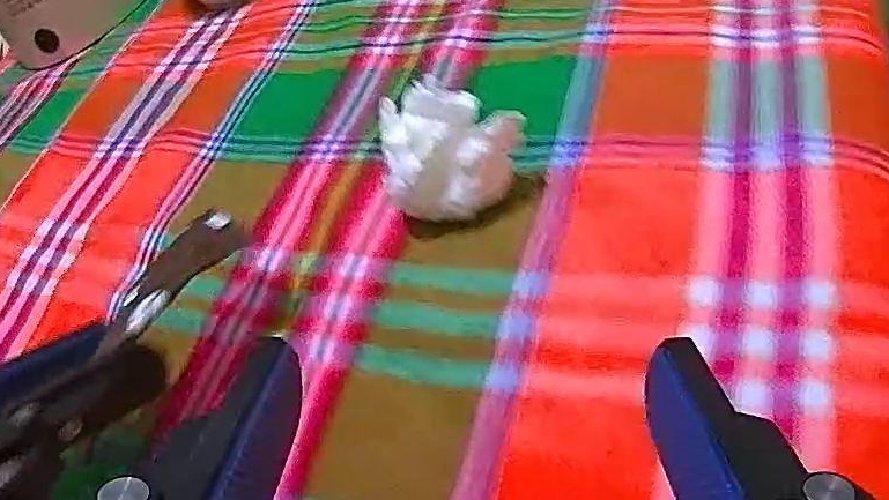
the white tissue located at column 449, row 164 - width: 0.043 meters.
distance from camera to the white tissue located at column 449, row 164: 0.223 meters.
